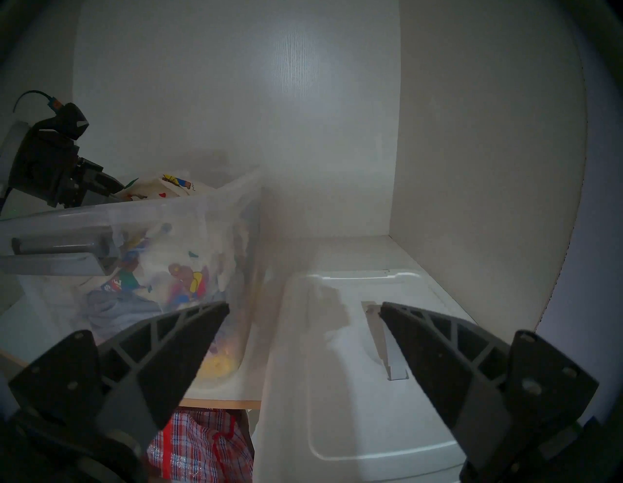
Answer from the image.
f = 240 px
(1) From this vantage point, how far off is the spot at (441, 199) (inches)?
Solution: 18.0 in
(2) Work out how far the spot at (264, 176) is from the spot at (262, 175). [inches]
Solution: 0.2 in
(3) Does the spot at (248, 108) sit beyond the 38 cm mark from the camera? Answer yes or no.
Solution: yes
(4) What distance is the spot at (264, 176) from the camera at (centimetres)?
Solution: 66.3 cm
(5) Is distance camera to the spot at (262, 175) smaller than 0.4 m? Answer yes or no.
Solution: no
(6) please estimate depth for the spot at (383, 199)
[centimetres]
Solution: 70.4 cm
